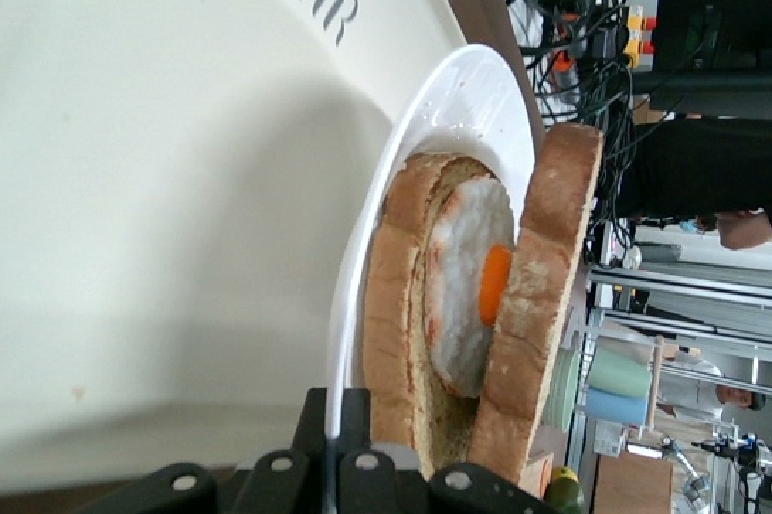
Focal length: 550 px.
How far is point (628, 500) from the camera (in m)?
2.529
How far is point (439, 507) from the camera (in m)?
0.105
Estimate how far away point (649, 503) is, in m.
2.502
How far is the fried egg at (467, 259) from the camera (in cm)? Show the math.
True span ≈ 8.0 cm
Edges: (440, 378), (486, 176)
Span in the image = √((486 - 440)² + (378 - 176)²) = 207 px
Distance = focal length · true span / span in the image = 550 · 8.0 / 207 = 21.3 cm
